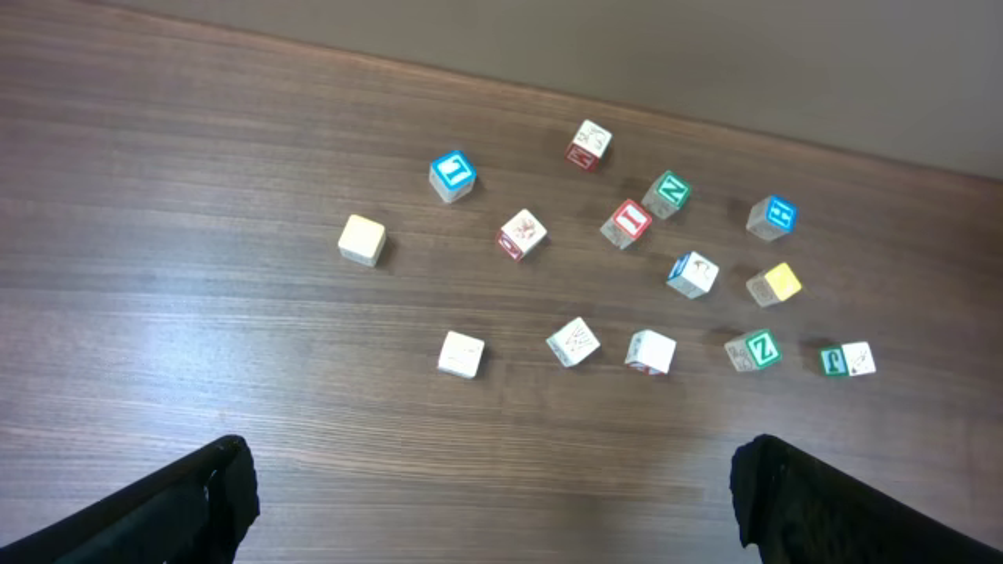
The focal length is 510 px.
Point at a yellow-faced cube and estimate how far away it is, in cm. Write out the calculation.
Position in the image: (364, 235)
Endpoints: (354, 261), (369, 221)
Span in pixels = sqrt((369 - 354)^2 + (261 - 221)^2) = 43 px
Actual span: about 3.5 cm
Distance from the camera = focal length * actual span / span in pixels = 510 * 3.5 / 43 = 41.5 cm
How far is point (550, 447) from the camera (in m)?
0.432
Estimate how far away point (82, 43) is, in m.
0.446
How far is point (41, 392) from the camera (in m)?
0.374
